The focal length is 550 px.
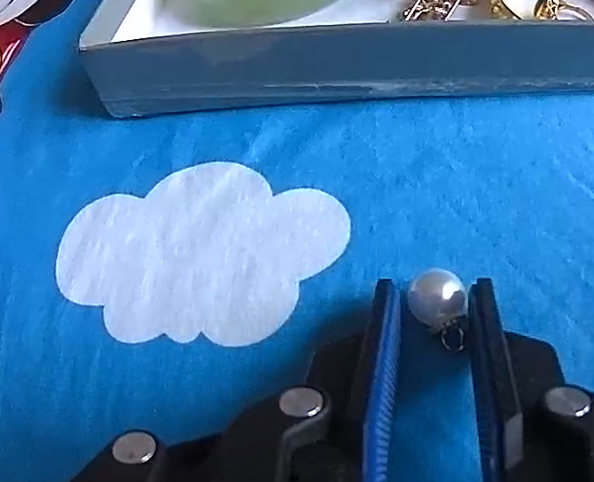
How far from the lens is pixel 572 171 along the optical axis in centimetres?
14.5

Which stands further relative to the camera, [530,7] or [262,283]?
[530,7]

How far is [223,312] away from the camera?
0.466 ft

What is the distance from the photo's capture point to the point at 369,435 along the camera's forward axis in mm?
77

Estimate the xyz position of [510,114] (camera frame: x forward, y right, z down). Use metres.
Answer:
(0.160, 0.067, -0.040)

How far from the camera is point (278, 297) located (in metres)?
0.142

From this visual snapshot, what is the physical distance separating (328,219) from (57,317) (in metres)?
0.085

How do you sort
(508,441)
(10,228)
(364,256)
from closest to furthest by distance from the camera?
(508,441) < (364,256) < (10,228)

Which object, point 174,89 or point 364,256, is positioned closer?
point 364,256

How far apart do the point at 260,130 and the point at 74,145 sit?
7.1 centimetres

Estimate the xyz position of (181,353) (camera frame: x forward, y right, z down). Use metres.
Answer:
(0.138, -0.030, 0.029)

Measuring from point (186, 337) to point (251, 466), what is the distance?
0.242 feet

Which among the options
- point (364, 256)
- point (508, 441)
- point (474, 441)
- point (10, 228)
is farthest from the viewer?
point (10, 228)

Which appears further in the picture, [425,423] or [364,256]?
[364,256]

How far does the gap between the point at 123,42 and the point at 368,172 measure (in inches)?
3.40

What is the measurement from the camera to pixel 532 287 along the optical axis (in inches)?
5.11

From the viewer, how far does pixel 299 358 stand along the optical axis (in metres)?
0.132

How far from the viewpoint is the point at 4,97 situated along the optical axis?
21.1 cm

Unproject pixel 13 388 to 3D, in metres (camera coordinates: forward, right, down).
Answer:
(0.140, -0.083, 0.044)

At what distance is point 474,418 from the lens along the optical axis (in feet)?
0.380

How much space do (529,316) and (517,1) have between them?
0.133 meters

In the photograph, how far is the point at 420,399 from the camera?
0.121 metres
